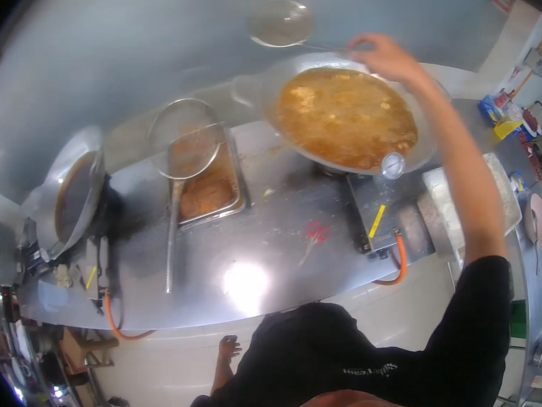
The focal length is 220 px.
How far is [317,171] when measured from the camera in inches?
29.39

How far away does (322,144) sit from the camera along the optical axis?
1.660ft

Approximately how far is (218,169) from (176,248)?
0.304m

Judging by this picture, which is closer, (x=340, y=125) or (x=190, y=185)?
(x=340, y=125)

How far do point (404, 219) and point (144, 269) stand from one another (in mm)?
965

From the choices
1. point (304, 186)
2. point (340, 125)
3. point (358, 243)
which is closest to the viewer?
point (340, 125)

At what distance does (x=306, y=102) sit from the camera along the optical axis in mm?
555

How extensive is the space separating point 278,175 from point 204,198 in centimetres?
26.2

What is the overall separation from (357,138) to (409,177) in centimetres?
27.9

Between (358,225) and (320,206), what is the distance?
0.464 feet

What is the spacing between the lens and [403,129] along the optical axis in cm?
50.8

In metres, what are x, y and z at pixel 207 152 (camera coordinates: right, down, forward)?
(-0.225, -0.178, 0.733)

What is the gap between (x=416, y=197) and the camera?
62.7cm

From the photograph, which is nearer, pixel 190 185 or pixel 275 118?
pixel 275 118

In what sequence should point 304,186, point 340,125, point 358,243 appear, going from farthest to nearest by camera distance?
1. point 304,186
2. point 358,243
3. point 340,125

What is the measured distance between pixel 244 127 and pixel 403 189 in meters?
0.619

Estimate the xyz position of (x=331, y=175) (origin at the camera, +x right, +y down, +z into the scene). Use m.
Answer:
(0.210, -0.097, 0.736)

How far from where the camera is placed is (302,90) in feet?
1.873

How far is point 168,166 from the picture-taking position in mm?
763

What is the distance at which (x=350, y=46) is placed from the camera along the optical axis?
275 mm

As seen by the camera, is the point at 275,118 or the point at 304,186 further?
the point at 304,186

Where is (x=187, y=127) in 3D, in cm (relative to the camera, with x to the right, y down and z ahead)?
(-32.8, -29.1, 76.6)

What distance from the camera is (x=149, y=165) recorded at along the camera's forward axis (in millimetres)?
803
